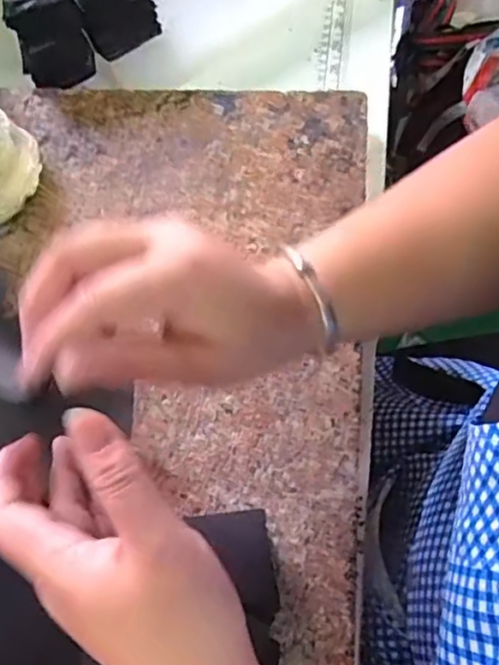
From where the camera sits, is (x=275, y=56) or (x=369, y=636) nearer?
(x=369, y=636)

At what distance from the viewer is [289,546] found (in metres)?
0.34

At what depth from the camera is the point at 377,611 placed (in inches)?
14.62

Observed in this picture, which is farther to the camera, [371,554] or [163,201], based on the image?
[163,201]

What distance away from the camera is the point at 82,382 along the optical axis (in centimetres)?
23.8

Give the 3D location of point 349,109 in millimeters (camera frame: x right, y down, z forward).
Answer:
(73, -161, 458)

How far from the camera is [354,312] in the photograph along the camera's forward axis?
320 mm

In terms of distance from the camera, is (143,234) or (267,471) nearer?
(143,234)

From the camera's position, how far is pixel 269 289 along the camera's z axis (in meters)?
0.27

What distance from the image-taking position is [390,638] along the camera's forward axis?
360mm

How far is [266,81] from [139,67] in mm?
106

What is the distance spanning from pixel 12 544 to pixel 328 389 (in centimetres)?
20.8

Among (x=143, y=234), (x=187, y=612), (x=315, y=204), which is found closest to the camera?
(x=187, y=612)

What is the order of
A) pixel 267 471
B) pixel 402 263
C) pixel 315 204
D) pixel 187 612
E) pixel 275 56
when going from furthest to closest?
pixel 275 56
pixel 315 204
pixel 267 471
pixel 402 263
pixel 187 612

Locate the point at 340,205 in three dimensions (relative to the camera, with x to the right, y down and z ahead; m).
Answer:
(0.062, -0.086, 0.426)

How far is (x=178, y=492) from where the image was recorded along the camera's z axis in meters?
0.35

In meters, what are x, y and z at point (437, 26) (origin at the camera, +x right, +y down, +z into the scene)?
(0.247, -0.402, 0.839)

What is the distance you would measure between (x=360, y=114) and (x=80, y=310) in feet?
1.00

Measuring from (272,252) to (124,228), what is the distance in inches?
7.06

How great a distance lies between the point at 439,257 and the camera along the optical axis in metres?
0.32

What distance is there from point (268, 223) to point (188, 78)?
6.64 inches

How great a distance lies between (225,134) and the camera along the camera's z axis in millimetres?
456

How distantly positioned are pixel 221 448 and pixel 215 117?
9.83 inches
